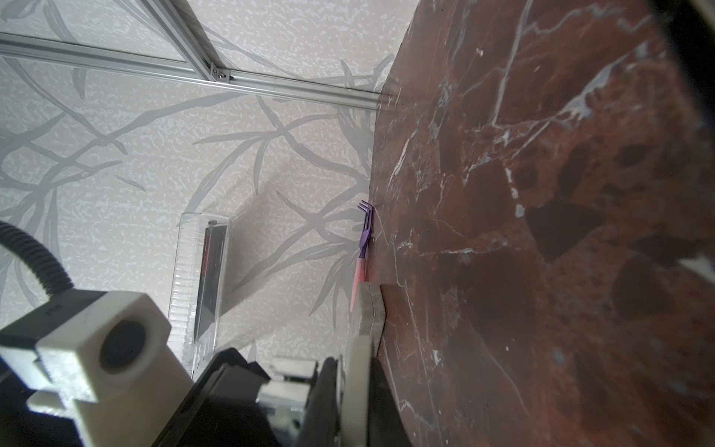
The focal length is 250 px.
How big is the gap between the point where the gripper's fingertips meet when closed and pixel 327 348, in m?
0.61

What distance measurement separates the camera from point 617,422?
0.247ft

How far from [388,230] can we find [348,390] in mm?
300

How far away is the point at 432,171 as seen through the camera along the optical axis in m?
0.23

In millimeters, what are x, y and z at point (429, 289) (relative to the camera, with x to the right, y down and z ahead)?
(68, 51, 212)

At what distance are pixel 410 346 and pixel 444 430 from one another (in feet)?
0.25

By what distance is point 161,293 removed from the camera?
1.991 feet

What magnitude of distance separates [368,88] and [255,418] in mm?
622

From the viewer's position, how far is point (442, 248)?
194mm

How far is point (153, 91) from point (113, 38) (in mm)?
102

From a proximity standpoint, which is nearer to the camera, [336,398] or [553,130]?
[336,398]

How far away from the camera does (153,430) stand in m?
0.13

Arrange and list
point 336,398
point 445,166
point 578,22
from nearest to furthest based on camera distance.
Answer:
point 336,398, point 578,22, point 445,166

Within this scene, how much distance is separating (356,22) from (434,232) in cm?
38.3

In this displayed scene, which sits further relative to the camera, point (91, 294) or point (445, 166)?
point (445, 166)

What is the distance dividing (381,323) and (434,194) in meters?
0.19

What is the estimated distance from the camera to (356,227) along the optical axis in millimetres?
646

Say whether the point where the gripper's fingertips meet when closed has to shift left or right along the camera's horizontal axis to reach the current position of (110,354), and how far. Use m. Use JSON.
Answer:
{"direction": "left", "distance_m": 0.094}

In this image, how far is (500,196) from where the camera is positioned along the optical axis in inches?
5.32

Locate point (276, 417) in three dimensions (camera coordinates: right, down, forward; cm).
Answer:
(-3.5, 8.8, 12.3)

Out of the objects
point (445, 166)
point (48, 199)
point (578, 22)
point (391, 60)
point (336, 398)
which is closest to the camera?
point (336, 398)

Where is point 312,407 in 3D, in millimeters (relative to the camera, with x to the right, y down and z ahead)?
(-10, 47, 69)

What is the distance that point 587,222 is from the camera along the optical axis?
8.9 centimetres

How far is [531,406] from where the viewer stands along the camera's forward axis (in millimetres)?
105

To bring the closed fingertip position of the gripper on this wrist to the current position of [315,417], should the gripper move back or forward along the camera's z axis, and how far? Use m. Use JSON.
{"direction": "back", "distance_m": 0.029}

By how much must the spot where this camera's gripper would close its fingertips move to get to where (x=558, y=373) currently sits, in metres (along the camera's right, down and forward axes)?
(0.080, 0.002, 0.000)
